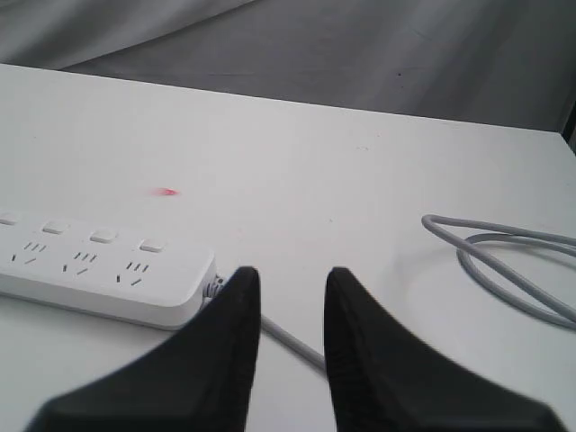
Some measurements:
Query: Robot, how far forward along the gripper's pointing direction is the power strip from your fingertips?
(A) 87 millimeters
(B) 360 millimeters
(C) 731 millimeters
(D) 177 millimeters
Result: D
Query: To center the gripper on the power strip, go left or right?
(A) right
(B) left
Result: B
